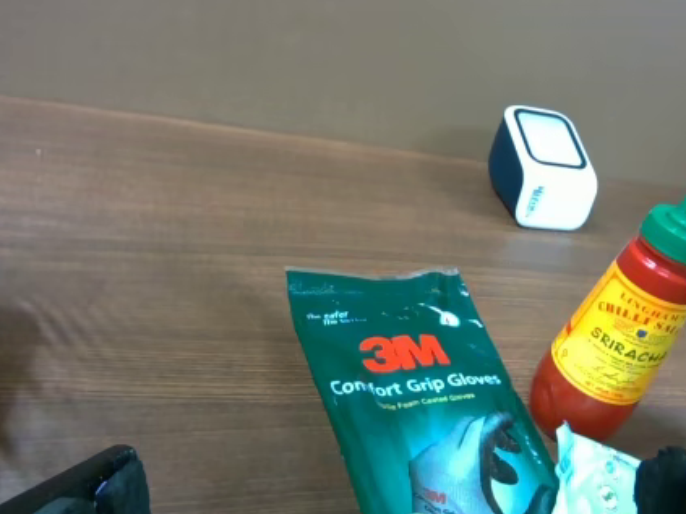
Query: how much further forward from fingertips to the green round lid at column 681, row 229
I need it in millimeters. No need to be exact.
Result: 172 millimetres.
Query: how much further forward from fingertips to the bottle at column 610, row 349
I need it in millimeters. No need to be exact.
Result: 176 millimetres.
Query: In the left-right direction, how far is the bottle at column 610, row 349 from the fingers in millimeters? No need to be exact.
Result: Right: 117 millimetres.
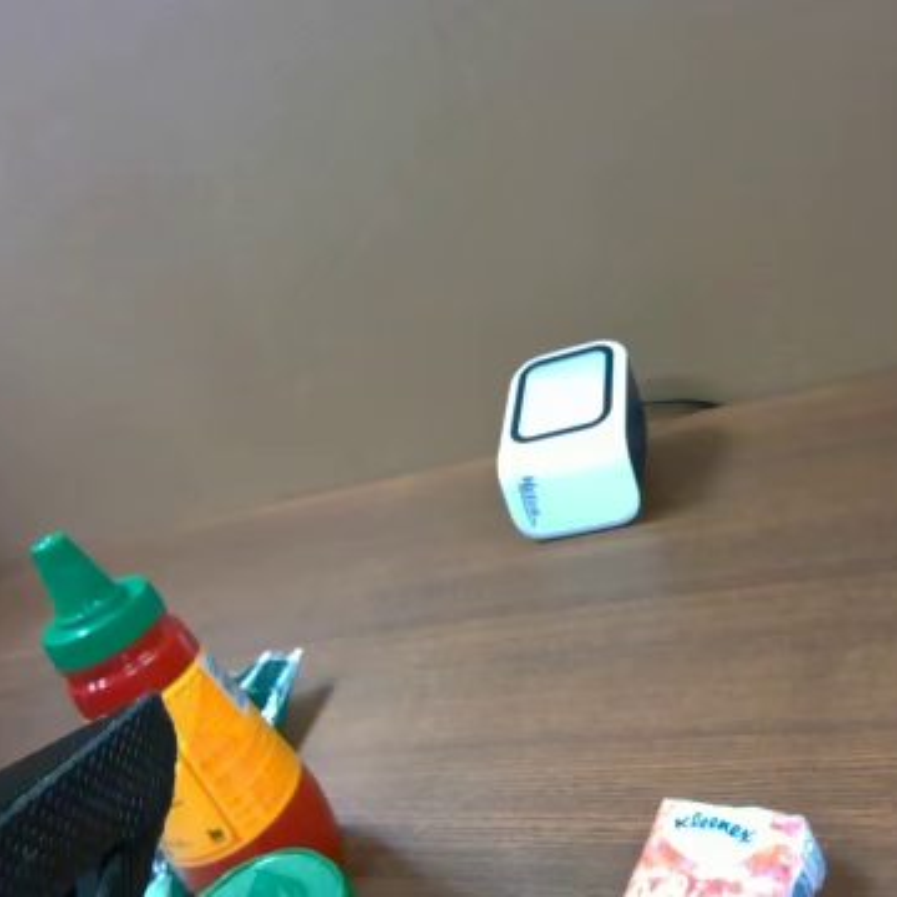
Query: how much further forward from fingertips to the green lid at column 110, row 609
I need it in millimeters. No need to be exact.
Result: 162 millimetres.
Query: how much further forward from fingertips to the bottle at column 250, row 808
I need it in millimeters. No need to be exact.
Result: 151 millimetres.
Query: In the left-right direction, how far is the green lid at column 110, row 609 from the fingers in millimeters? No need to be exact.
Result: Left: 162 millimetres.
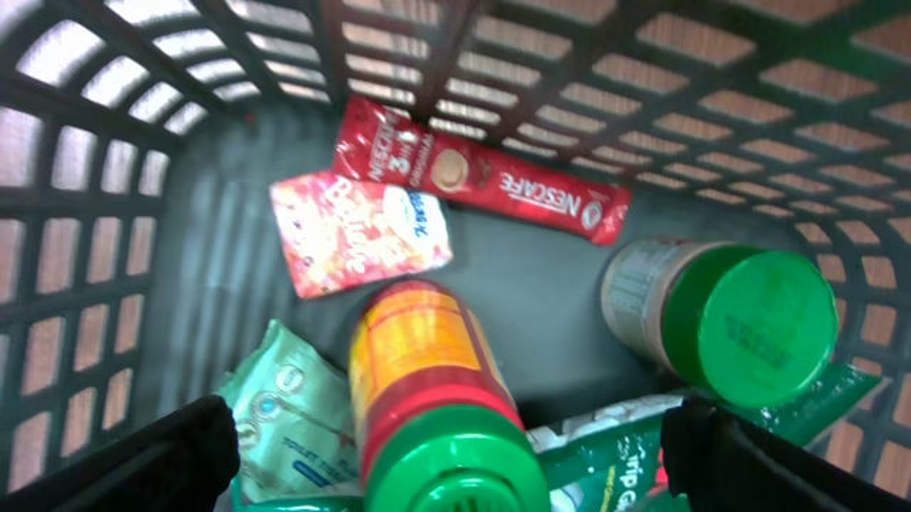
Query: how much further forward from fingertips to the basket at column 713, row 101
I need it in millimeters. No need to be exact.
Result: 73 millimetres.
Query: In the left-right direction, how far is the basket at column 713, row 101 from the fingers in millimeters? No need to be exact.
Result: Right: 78 millimetres.
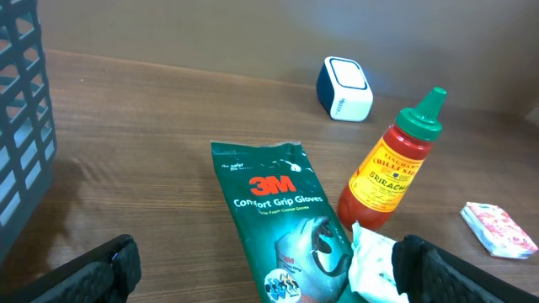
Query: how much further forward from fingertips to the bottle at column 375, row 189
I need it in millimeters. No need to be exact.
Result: 181 millimetres.
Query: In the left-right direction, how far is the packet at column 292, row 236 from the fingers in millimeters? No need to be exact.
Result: Right: 24 millimetres.
